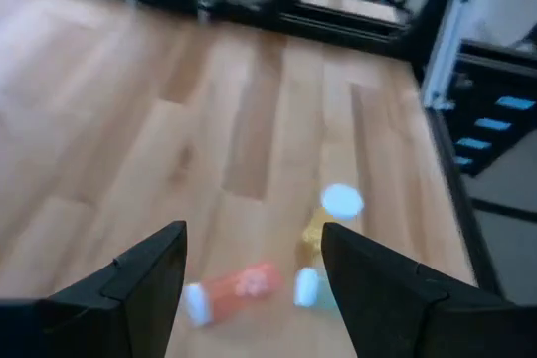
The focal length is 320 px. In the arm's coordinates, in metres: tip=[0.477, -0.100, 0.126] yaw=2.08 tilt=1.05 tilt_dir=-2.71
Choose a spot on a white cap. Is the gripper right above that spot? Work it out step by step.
White cap: at (197, 303)
Where the gripper would land: (220, 340)
Gap right in the image ~ -0.018 m
Gap up in the image ~ 0.018 m
Image right, in the arm's axes = (cos(yaw), sin(yaw)) = (cos(2.08), sin(2.08)) = (-0.487, 0.873)
Image up, in the arm's axes = (-sin(yaw), cos(yaw)) = (-0.873, -0.487)
Move = gap right * image right + gap up * image up = -0.018 * (-0.487, 0.873) + 0.018 * (-0.873, -0.487) = (-0.007, -0.024) m
Target = tip + move = (0.477, -0.100) + (-0.007, -0.024) = (0.470, -0.124) m
Length of the move = sqrt((-0.007)**2 + (-0.024)**2) = 0.025 m
Lined up (within 0.02 m)? 0.025 >= 0.02, so no
